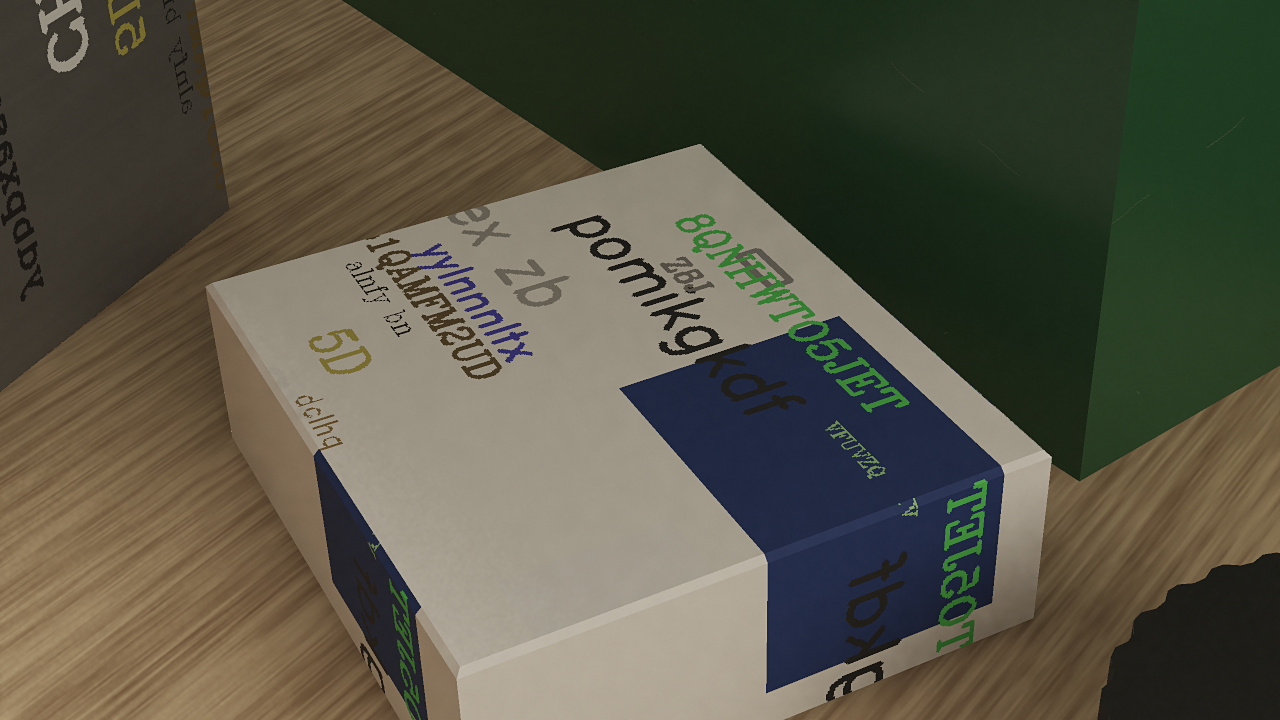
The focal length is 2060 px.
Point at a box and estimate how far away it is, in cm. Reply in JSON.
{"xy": [624, 457], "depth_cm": 24.3}
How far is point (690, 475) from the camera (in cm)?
24.0
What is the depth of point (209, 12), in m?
0.404
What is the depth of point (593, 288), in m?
0.272
